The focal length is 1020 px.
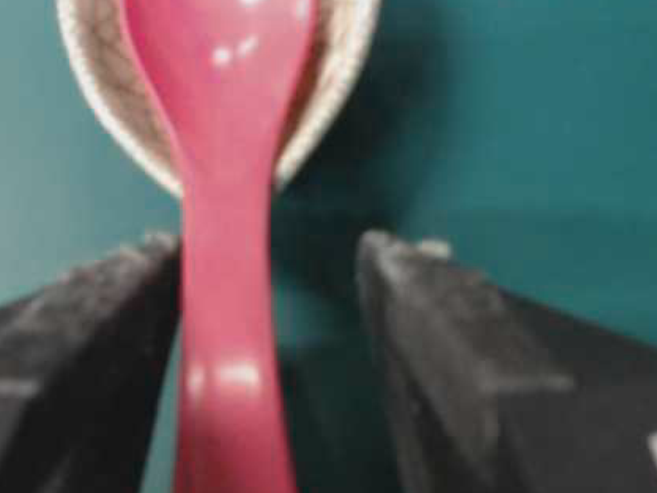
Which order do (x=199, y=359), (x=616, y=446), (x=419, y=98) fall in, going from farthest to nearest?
(x=419, y=98) → (x=199, y=359) → (x=616, y=446)

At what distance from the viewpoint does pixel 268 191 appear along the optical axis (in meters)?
0.163

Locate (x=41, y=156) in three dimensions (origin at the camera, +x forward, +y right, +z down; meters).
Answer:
(0.211, -0.060, -0.019)

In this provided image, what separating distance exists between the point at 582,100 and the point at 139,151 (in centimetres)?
9.3

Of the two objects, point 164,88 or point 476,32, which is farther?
point 476,32

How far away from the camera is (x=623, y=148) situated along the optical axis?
20.6 centimetres

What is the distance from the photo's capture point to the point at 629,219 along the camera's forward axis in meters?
0.199

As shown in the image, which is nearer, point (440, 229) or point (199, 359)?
point (199, 359)

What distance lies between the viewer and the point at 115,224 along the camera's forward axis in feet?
0.667

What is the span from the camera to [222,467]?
152 millimetres

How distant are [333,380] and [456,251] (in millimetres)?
35

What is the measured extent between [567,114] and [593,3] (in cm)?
2.8

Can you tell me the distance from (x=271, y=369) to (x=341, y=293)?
4.1cm

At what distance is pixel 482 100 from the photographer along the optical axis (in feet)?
0.696

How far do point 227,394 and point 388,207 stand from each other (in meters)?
0.062

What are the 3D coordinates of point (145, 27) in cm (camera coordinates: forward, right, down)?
(19.4, -3.5, -4.2)

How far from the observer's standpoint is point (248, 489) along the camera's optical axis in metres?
0.150

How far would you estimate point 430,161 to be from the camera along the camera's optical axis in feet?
0.677

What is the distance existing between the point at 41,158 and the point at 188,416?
8.0 centimetres

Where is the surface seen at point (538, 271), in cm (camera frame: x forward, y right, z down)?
(19.5, 3.9, 0.5)

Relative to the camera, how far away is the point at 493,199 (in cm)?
20.2

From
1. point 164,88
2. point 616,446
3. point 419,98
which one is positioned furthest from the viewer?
point 419,98
